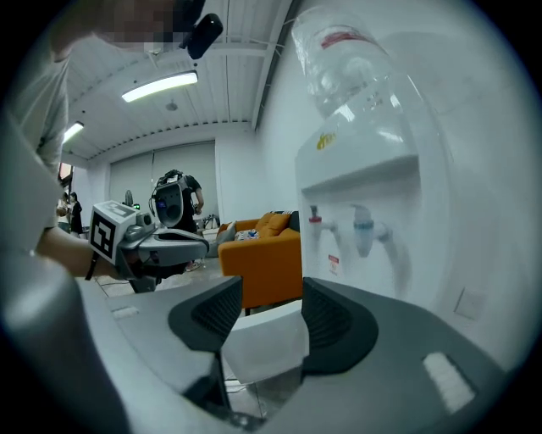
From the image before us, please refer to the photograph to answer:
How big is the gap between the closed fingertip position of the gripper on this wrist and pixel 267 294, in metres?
0.67

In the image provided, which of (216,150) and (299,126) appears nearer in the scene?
(299,126)

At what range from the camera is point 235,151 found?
269.7 cm

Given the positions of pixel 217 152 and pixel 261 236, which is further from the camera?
pixel 217 152

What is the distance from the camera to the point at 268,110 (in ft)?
5.87

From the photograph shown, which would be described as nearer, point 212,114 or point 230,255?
point 230,255

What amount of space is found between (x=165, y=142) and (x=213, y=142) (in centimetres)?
122.8

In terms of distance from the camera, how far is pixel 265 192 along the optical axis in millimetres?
2737

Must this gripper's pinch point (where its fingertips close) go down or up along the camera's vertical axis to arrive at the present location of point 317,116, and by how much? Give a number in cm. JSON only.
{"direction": "up", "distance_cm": 74.1}

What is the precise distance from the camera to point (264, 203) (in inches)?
108.87

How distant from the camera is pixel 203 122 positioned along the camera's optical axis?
2.38 m

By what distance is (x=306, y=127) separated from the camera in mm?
903

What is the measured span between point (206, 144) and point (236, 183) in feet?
4.45

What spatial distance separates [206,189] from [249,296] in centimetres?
275.2

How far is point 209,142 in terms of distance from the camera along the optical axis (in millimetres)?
2738

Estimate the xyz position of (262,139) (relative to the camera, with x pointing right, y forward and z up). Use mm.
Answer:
(-210, 2357, 1494)

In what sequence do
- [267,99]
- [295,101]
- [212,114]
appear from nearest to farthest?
1. [295,101]
2. [267,99]
3. [212,114]

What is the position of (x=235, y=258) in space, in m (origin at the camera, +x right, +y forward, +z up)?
(-0.190, 0.599, -0.224)

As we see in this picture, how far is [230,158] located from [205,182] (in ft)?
2.70

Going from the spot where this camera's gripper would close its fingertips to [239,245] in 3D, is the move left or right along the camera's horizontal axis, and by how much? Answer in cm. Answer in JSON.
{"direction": "left", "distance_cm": 16.2}

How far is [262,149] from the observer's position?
8.382 ft

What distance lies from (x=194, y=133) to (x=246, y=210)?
225.3 centimetres

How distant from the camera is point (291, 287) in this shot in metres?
0.68

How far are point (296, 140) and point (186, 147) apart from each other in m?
2.98

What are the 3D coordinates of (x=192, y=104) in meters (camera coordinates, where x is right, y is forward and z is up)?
(-1.553, 1.763, 2.098)

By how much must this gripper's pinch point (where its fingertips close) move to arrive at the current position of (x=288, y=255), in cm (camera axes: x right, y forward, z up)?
(8.7, 55.2, -17.0)

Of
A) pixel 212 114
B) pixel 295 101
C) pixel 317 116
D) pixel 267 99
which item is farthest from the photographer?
pixel 212 114
